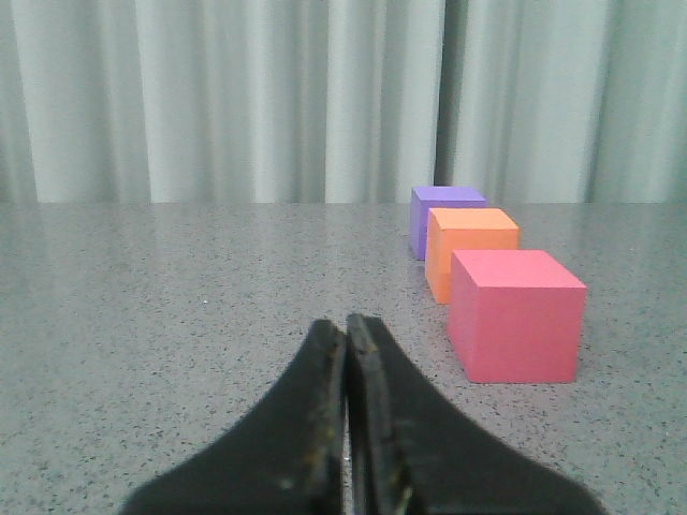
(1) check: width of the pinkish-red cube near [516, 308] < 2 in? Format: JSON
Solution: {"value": false}
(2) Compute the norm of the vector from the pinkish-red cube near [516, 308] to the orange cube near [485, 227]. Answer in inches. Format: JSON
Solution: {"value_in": 4.4}
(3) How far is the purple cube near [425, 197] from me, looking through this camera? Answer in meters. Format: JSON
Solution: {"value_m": 0.492}
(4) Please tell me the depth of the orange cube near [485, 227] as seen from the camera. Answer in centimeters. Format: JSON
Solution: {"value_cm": 39.2}
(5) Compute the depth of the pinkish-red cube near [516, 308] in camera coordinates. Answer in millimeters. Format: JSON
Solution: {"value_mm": 291}
